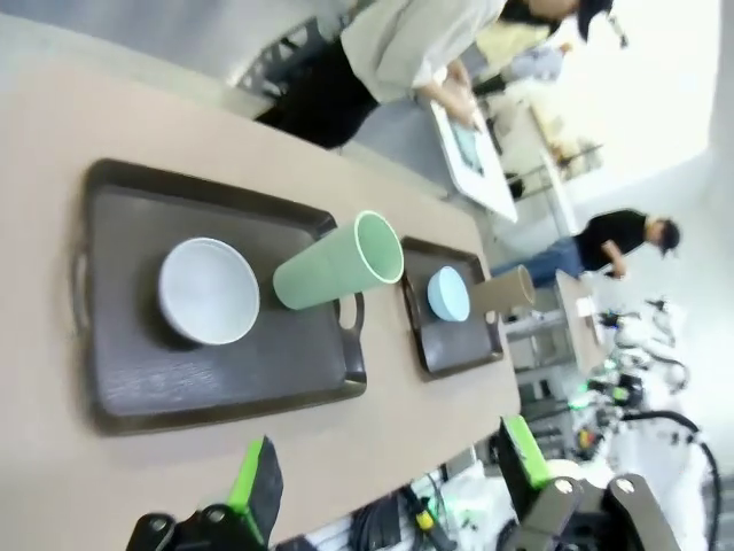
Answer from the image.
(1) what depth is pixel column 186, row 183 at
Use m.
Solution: Its depth is about 0.487 metres.
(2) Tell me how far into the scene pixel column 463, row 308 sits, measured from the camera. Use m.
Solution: Roughly 0.910 metres from the viewpoint.
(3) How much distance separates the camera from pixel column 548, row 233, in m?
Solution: Close to 4.717 metres.
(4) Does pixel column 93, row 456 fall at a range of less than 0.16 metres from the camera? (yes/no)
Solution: no
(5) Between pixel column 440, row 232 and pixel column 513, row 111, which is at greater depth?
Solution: Probably pixel column 513, row 111.
